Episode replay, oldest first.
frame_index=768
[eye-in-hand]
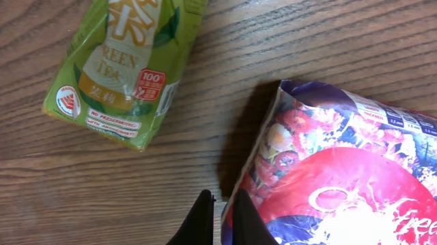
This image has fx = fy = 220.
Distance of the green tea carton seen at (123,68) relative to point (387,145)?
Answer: 123 mm.
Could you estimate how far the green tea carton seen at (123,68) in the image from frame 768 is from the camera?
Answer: 95 mm.
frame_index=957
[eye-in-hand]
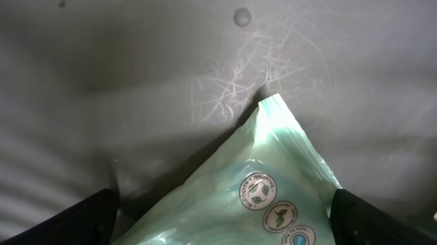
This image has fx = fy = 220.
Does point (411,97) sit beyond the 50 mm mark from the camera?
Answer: Yes.
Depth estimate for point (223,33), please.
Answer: 86 mm.
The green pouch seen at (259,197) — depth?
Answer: 83 mm.
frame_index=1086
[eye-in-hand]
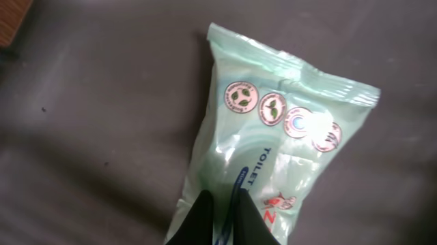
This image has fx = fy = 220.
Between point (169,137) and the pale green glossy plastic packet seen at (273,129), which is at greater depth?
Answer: Point (169,137).
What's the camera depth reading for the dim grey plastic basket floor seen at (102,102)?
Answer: 125 mm.
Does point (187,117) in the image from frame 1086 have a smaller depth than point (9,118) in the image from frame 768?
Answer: Yes.
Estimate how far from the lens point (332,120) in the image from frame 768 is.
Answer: 96 mm.
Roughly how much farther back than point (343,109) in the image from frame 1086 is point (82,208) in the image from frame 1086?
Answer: 23 mm.
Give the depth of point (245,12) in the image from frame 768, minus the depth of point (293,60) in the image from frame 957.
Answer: 41 mm.
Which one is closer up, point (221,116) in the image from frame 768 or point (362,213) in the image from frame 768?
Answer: Point (362,213) in the image from frame 768.
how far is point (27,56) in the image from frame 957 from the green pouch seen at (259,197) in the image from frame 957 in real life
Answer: 102 mm.
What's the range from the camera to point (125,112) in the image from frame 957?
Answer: 91 mm.
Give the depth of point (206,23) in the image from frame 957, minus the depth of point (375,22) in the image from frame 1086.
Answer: -35 mm.
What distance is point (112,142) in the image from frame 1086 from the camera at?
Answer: 128 mm.
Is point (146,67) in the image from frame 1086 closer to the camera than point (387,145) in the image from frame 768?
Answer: No.
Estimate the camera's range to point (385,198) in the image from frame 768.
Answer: 107 mm.
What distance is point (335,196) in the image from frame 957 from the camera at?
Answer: 85 mm.
